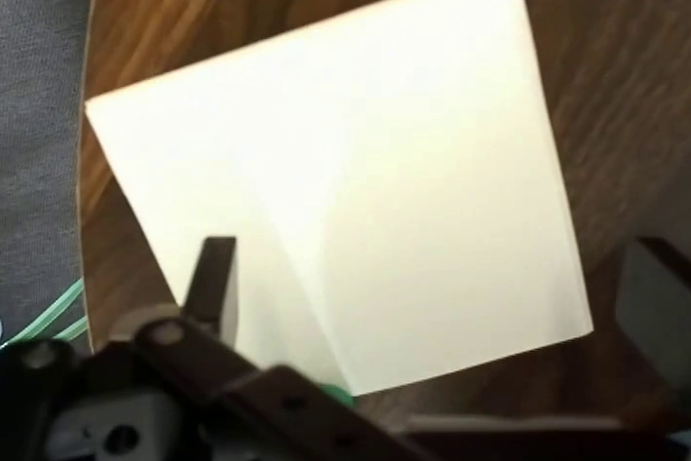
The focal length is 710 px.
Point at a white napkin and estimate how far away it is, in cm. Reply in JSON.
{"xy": [342, 145], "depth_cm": 20.6}
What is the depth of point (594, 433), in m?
0.10
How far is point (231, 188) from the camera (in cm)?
21.0
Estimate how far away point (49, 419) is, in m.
0.10
